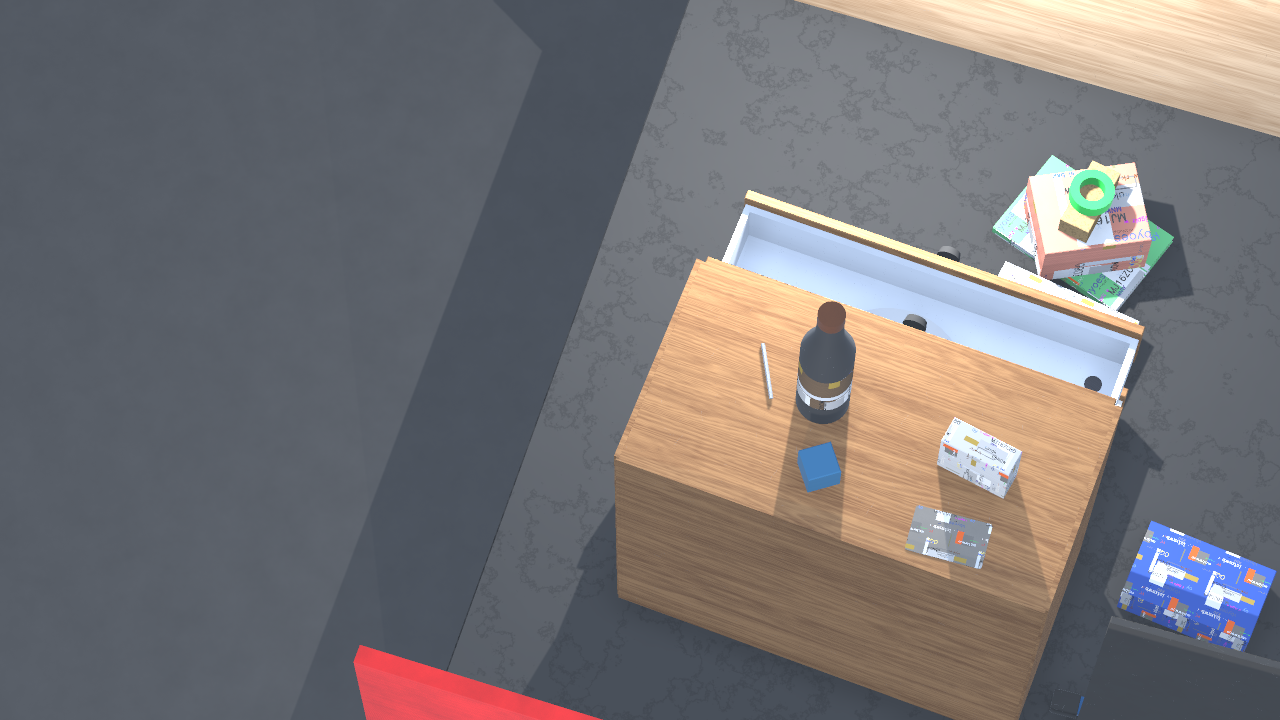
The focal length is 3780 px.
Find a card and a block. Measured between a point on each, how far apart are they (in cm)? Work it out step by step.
Card: at (948, 537), depth: about 411.7 cm
Block: at (819, 467), depth: about 411.1 cm
Offset across the image: about 16.0 cm
Depth offset = 411.7 - 411.1 = 0.6 cm
Distance = sqrt(offset across the image^2 + depth offset^2) = sqrt(16.0^2 + 0.6^2) = 16.0 cm
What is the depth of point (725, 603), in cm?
444.2
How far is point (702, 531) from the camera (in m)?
4.255
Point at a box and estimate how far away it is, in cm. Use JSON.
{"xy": [1106, 241], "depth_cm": 465.1}
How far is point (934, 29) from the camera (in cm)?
484.3
